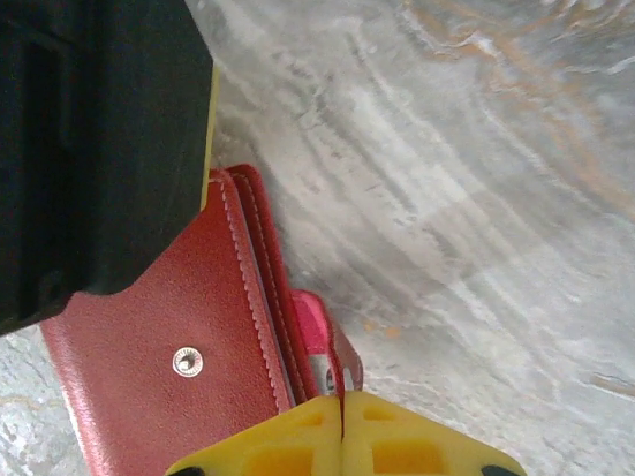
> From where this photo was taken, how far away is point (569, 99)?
Close to 5.0 in.
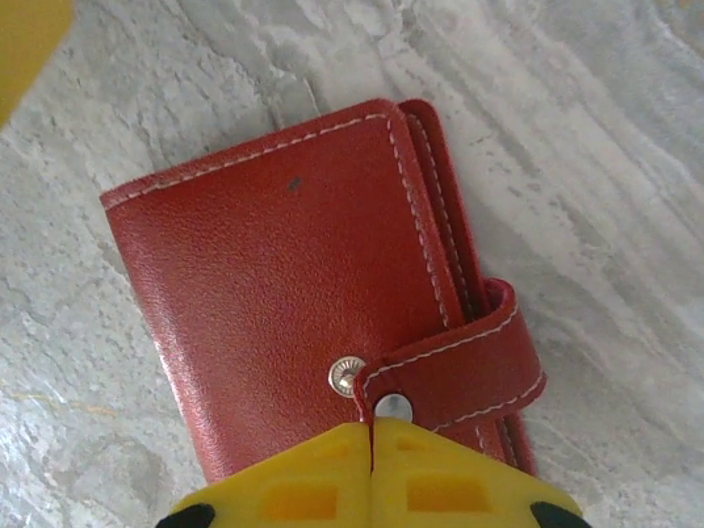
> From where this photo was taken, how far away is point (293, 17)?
Close to 4.4 in.
